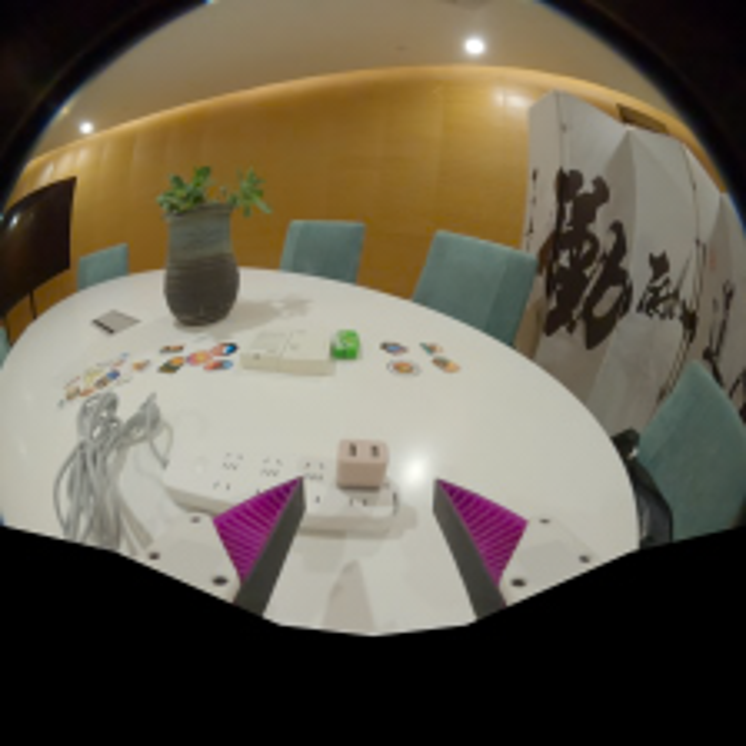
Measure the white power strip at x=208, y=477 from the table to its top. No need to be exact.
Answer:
32 mm.
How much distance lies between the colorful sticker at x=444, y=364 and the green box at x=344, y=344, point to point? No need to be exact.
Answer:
188 mm.
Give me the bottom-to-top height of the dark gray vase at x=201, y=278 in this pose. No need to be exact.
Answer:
260 mm.
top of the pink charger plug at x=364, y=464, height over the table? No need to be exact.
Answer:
74 mm.
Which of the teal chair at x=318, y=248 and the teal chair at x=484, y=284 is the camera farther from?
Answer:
The teal chair at x=318, y=248.
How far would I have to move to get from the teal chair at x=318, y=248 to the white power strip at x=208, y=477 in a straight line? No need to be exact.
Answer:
1433 mm.
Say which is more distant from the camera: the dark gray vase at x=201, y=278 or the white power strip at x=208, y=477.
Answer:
The dark gray vase.
